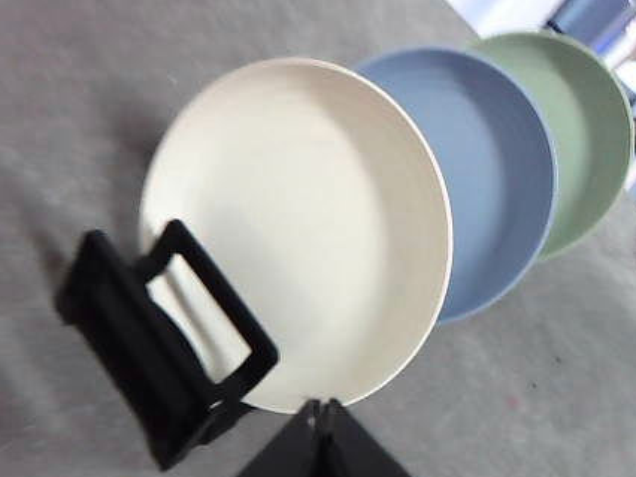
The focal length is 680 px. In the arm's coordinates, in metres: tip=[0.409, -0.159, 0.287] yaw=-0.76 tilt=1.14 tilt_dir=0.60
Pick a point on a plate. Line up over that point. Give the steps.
Plate: at (296, 171)
Going straight down, the gripper lands: below the image
Error right in the image ≈ 0.044 m
Error up in the image ≈ 0.264 m
Image right, in the arm's axes = (cos(yaw), sin(yaw)) = (cos(-0.76), sin(-0.76)) = (0.725, -0.689)
Image up, in the arm's axes = (-sin(yaw), cos(yaw)) = (0.689, 0.725)
Move = error right · image right + error up · image up = 0.044 · (0.725, -0.689) + 0.264 · (0.689, 0.725) = (0.214, 0.161) m
New position = tip + move = (0.409, -0.159) + (0.214, 0.161) = (0.623, 0.002) m
Length of the move = √(0.214² + 0.161²) = 0.268 m
Already lined up (within 0.02 m)? 0.268 ≥ 0.02, so no
